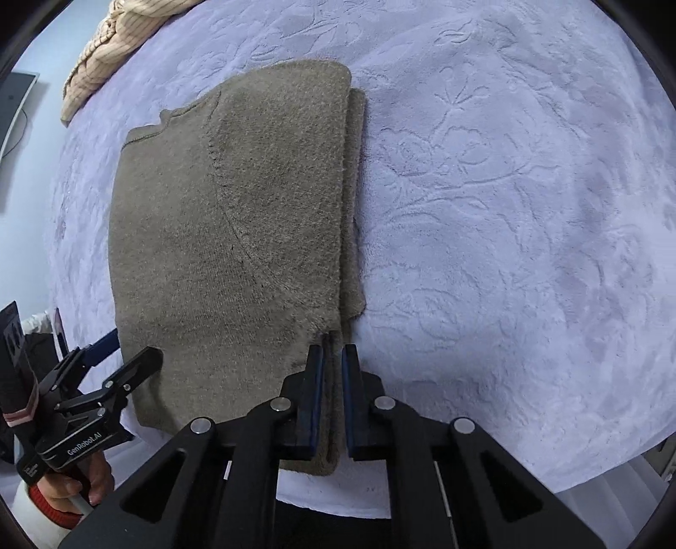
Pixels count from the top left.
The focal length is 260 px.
1. The spot at pixel 475,161 is less than 7 centimetres from camera, true? Yes or no?
no
2. The sweater at 237,253 is less than 8 centimetres from camera, true? Yes or no?
no
3. The spot at pixel 445,159 is less than 24 centimetres from camera, true? Yes or no?
yes
4. The spot at pixel 196,178 is less than 27 centimetres from camera, true? Yes or no?
yes
5. The spot at pixel 545,357 is less than 23 centimetres from camera, true? Yes or no?
yes
6. The spot at pixel 145,152 is less than 8 centimetres from camera, true? Yes or no?
no
7. Let me know the depth of the spot at pixel 303,500. [cm] Roughly is fine. Write numbers in words.
fifteen centimetres
